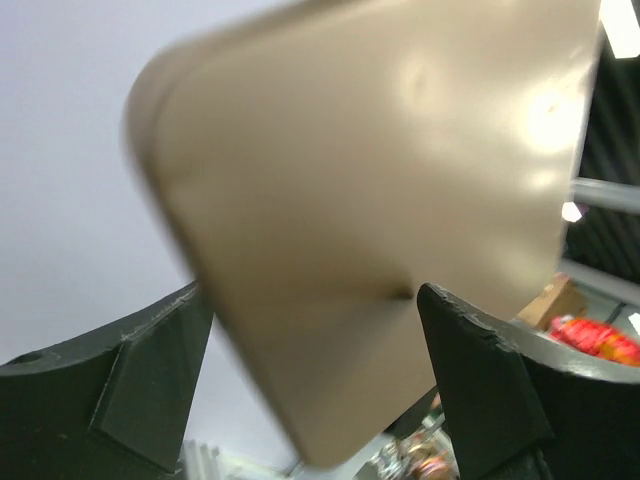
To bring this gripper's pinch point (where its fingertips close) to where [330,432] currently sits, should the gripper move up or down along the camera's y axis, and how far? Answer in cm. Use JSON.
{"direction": "down", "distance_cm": 5.9}

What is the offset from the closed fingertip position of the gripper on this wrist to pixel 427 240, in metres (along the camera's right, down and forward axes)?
(0.045, -0.021, 0.011)

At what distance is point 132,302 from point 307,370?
62.9 cm

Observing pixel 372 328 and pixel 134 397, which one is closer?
pixel 134 397

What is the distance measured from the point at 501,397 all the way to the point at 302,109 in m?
0.09

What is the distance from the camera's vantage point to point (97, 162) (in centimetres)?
59.5

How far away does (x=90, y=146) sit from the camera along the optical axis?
585 millimetres

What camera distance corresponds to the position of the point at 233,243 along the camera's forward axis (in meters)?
0.12

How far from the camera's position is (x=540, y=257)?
0.21 meters

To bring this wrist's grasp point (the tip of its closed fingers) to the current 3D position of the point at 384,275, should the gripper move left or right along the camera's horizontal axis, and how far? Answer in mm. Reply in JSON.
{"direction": "right", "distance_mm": 27}

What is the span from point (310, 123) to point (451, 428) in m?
0.10

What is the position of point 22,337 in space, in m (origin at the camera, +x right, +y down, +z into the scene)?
(-0.483, 0.152, 0.623)

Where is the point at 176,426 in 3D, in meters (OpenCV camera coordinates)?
(-0.043, 0.054, 0.114)

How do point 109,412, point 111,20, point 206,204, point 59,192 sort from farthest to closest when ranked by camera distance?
point 59,192 → point 111,20 → point 206,204 → point 109,412

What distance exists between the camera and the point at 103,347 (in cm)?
8.2

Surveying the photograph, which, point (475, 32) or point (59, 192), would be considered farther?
point (59, 192)

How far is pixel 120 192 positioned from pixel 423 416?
1.867 ft

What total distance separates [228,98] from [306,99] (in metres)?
0.02

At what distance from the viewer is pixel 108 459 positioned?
79mm

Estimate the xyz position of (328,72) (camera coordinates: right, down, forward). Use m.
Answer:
(0.002, -0.049, 0.112)

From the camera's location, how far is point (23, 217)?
578mm

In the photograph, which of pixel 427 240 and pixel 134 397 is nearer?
pixel 134 397

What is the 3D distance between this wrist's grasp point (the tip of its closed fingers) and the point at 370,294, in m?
0.02

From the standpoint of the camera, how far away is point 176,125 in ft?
0.31

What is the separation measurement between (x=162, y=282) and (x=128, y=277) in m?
0.06

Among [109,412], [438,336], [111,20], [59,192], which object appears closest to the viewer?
[109,412]

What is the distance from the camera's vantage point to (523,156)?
0.588 ft
